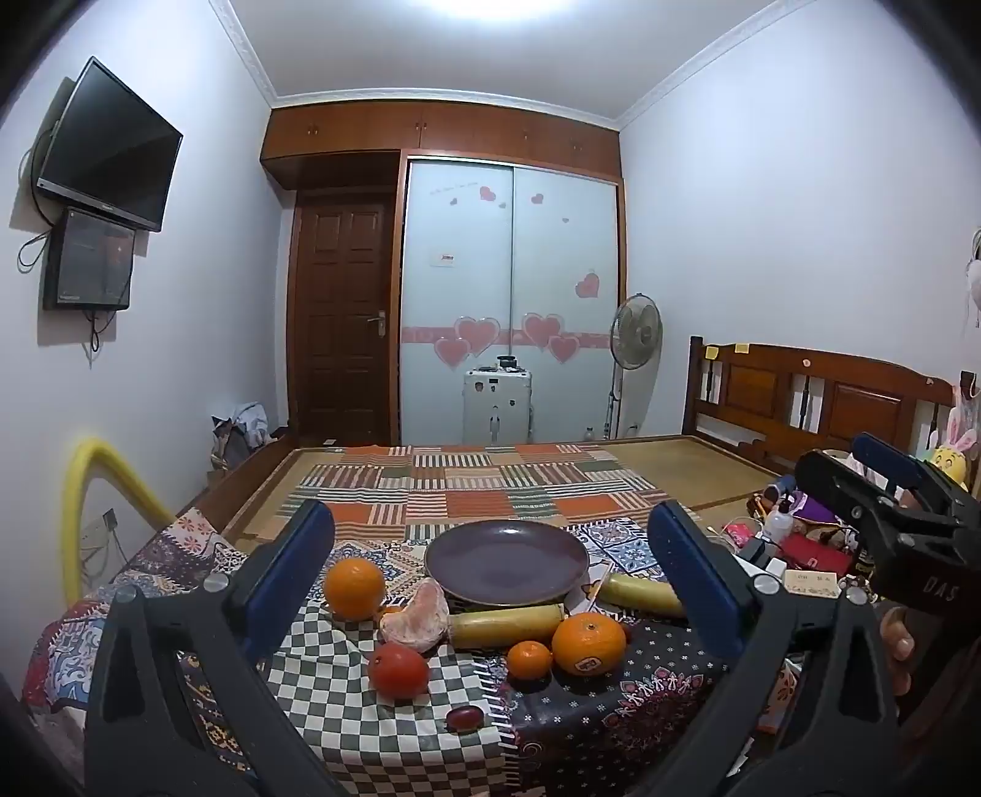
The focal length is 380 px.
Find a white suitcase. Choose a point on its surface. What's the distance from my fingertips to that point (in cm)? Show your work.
Where the fingertips would meet: pixel (491, 493), depth ~ 13.1 cm
White suitcase: pixel (495, 396), depth ~ 201.5 cm
Ahead = object depth - fingertip depth = 201.5 - 13.1 = 188.4 cm
Right of the fingertips ~ 2.1 cm
Down from the fingertips ~ -2.6 cm
Distance = sqrt(ahead**2 + right**2 + down**2) = sqrt(188.4**2 + 2.1**2 + (-2.6)**2) = 188.4 cm
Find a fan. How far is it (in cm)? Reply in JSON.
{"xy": [635, 333], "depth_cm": 194.8}
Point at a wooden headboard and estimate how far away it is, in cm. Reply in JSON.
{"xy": [744, 385], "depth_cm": 139.7}
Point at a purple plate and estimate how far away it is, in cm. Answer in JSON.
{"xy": [488, 563], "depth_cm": 42.8}
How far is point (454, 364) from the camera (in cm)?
233.9
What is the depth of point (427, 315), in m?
2.272
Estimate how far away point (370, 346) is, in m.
2.779
